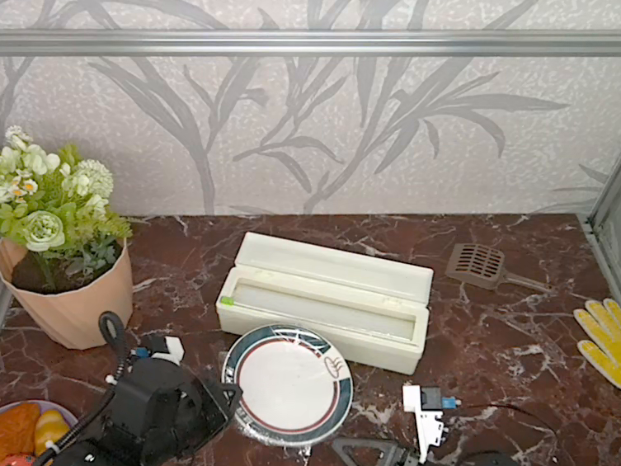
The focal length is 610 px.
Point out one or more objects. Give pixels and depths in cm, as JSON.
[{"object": "brown slotted spatula", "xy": [479, 264], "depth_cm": 112.7}, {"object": "artificial flowers in beige pot", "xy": [62, 252], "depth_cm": 92.8}]
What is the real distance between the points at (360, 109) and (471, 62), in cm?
19.9
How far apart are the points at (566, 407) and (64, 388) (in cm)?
81.2
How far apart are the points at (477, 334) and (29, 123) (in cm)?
88.6
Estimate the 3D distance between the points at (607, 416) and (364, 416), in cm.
38.4
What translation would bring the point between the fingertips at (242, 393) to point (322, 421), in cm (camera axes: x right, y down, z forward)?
10.7, 3.6, -0.2
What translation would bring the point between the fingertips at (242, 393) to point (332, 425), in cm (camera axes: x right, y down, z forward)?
12.1, 4.0, -1.2
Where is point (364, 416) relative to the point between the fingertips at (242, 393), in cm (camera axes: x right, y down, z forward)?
18.2, 6.5, 14.2
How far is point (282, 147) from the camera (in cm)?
115.1
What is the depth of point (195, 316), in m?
1.084
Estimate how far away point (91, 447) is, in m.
0.612
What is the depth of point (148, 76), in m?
1.032
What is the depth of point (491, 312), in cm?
108.7
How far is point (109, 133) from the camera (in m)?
1.120
